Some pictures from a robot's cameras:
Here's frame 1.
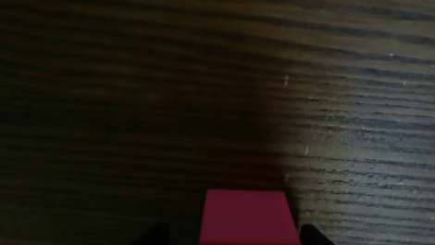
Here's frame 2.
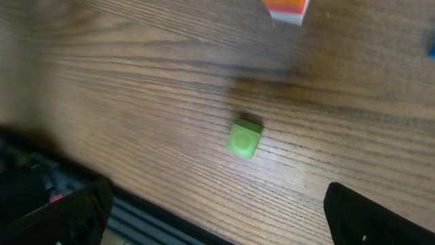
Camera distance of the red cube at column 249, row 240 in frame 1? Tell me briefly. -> Depth: 7.5 centimetres.
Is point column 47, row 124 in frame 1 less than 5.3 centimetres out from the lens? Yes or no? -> No
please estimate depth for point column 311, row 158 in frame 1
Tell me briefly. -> 9.4 centimetres or so.
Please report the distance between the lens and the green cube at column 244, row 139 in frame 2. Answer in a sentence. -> I'd say 19.8 centimetres.
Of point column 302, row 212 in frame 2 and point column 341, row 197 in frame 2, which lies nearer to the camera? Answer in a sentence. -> That would be point column 341, row 197 in frame 2.
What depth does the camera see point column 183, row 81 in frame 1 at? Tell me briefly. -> 9.0 centimetres from the camera.
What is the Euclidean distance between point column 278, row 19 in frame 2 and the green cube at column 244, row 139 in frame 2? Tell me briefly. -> roughly 10.8 centimetres
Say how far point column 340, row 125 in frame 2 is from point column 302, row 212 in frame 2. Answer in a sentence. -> My estimate is 9.5 centimetres.
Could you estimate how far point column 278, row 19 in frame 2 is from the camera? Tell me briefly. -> Roughly 19.1 centimetres.
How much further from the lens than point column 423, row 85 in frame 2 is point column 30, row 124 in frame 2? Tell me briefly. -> 16.9 centimetres farther.
